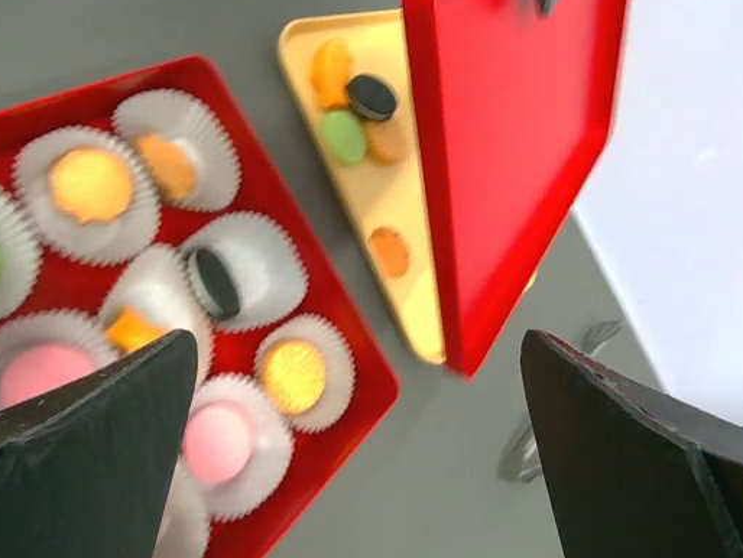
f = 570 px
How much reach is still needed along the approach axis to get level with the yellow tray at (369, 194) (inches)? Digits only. 10.7
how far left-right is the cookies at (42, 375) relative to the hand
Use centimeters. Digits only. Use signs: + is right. -15.9
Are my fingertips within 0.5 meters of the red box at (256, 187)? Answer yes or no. Yes
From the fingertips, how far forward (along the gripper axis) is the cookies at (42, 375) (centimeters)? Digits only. 5.7
